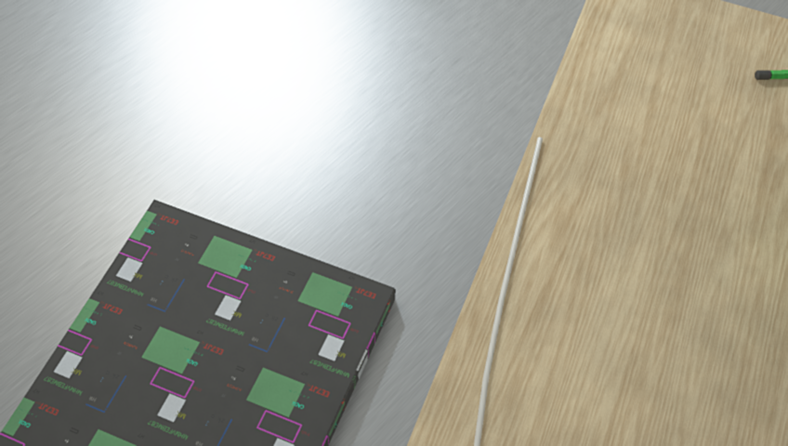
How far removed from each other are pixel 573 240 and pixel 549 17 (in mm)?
196

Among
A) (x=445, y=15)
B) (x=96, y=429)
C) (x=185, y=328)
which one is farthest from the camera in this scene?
(x=445, y=15)

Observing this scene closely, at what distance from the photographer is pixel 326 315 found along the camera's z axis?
1.762ft

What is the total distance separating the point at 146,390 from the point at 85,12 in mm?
318

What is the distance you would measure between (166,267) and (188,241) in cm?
2.1

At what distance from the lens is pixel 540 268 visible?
570 millimetres

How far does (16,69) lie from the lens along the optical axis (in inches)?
25.66

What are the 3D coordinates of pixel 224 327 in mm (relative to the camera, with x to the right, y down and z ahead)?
(-99, 61, 532)

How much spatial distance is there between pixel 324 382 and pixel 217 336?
0.069 m

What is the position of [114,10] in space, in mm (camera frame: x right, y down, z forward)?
(-209, -159, 683)

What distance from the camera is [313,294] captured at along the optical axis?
1.786 feet

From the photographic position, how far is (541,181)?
60.5 cm

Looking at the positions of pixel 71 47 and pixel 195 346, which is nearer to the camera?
pixel 195 346

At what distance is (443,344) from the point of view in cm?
54.4

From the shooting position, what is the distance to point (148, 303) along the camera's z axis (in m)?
0.539

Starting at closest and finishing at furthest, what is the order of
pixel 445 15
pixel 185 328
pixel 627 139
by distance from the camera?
pixel 185 328
pixel 627 139
pixel 445 15

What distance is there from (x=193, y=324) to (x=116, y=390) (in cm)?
5.6

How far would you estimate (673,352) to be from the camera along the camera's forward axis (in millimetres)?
541

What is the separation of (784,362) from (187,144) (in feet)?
1.322

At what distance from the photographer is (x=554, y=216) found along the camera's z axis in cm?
59.1

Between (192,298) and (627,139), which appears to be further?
(627,139)

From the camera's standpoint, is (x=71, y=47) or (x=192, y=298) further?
(x=71, y=47)

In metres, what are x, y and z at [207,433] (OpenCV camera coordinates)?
(-0.102, 0.115, 0.498)
